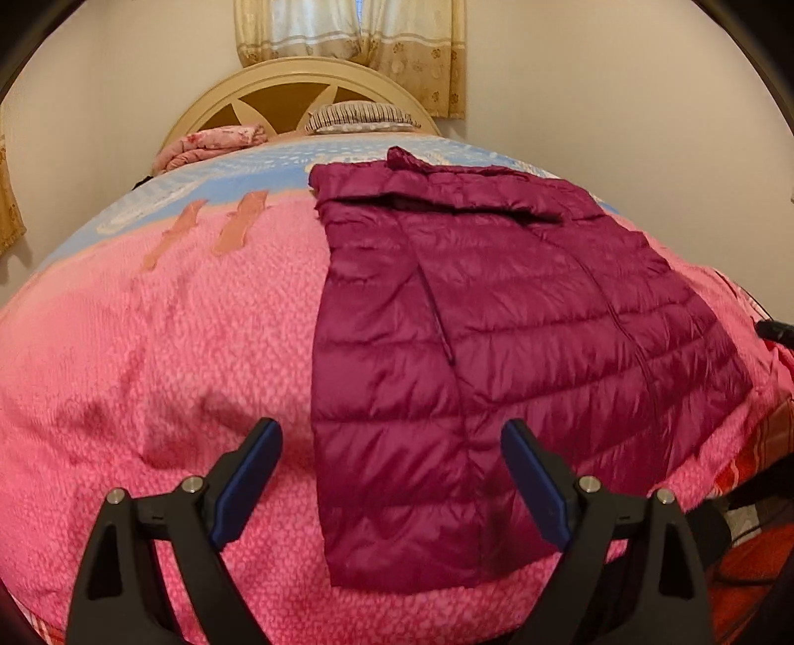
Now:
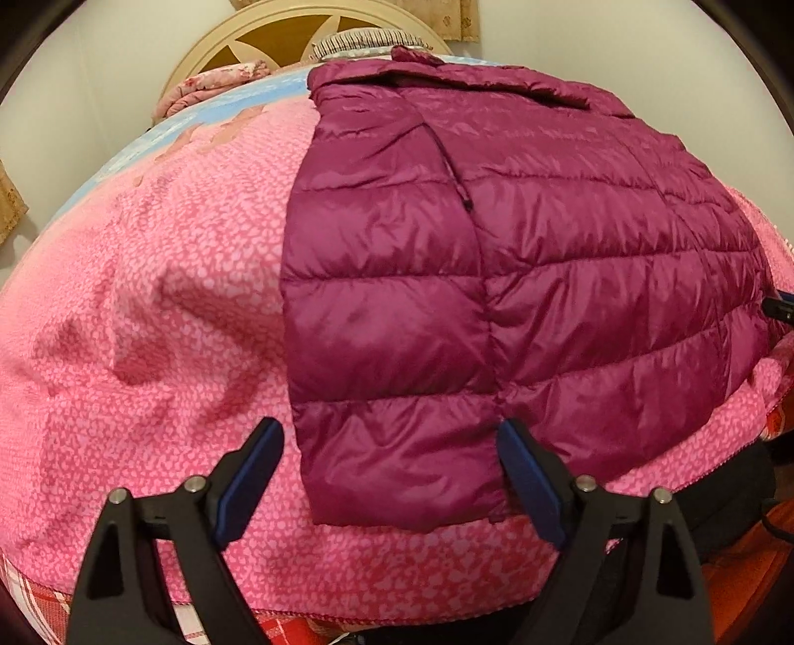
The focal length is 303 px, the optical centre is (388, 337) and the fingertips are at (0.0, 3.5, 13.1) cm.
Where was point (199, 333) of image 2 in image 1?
[233, 443]
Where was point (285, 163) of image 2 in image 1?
[300, 296]
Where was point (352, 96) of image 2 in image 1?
[355, 221]
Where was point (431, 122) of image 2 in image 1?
[424, 265]
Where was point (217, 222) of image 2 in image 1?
[248, 352]
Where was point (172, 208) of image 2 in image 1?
[198, 320]
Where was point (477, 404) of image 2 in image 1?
[458, 510]
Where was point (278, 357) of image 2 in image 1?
[296, 464]
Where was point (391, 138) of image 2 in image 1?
[393, 288]
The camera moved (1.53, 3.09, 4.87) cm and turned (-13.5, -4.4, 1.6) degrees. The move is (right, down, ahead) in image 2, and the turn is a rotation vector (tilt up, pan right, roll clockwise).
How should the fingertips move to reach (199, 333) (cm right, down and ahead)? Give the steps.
In image 1: (233, 443)
Lens distortion: large, but it has little effect on this depth
Without the rotation = (233, 443) rotated by (13.5, 4.4, -1.6) degrees = (270, 369)
Parallax in x = 270 − 199 = 71 px
Pixels from centre = 270 − 388 = -118 px
Depth = (focal length × move right − pixels from centre × move ahead) ÷ parallax = (303 × 1.53 − (-118) × 4.87) ÷ 71 = (463.59 − (-574.66)) ÷ 71 = 1038.25 ÷ 71 = 14.6 cm
Right of the camera ≈ -10.5 cm
Down from the camera ≈ -0.2 cm
Offset = (right, down, depth) − fingertips = (-10.5, -0.2, 14.6) − (0.0, 3.5, 13.1) = (-10.5, -3.7, 1.5) cm
Is that point where the fingertips would close? no
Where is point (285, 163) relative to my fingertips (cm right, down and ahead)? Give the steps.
In image 1: (300, 296)
Lens distortion: too large to triangulate
Estimated depth ≈ 15.9 cm
Right of the camera ≈ -6.4 cm
Down from the camera ≈ -10.9 cm
Offset = (right, down, depth) − fingertips = (-6.4, -10.9, 15.9) − (0.0, 3.5, 13.1) = (-6.4, -14.4, 2.8) cm
Is that point where the fingertips would close? no
